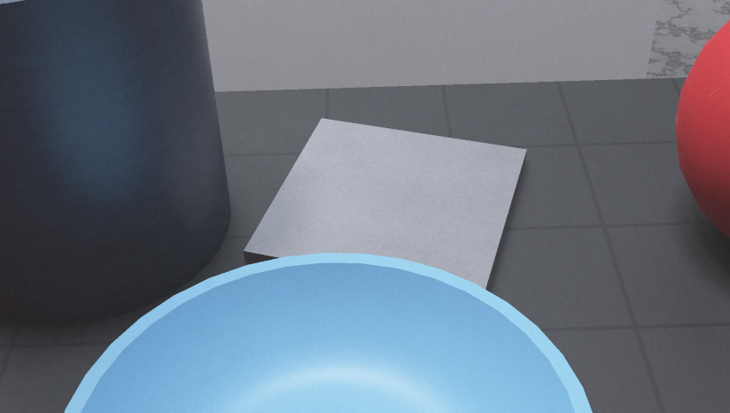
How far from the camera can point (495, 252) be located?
0.229 metres

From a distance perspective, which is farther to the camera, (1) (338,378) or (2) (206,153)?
(2) (206,153)

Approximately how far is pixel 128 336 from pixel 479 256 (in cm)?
8.2

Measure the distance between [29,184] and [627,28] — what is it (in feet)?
1.653

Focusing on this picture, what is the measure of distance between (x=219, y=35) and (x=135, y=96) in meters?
0.443

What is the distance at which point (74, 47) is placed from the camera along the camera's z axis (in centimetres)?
18.0

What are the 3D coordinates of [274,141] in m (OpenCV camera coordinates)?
(-0.025, -0.018, 0.272)

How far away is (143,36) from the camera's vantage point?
189mm

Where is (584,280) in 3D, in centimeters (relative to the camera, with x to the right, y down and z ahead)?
(5.0, 1.7, 22.7)

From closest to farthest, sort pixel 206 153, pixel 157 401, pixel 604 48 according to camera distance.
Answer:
pixel 157 401 < pixel 206 153 < pixel 604 48

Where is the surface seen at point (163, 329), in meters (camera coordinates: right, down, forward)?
(-0.039, 0.024, 0.192)

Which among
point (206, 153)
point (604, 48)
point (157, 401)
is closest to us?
point (157, 401)

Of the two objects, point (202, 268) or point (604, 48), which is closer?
point (202, 268)

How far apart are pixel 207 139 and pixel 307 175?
39 mm

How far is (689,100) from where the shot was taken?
216 millimetres

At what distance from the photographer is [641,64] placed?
64.5 cm

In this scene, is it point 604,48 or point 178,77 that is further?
point 604,48

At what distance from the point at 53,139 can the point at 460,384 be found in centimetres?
9.2

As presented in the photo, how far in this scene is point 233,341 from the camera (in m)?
0.199

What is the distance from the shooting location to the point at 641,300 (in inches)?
8.70

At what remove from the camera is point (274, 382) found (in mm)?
199

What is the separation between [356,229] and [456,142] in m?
0.044

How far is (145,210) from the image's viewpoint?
20.9cm
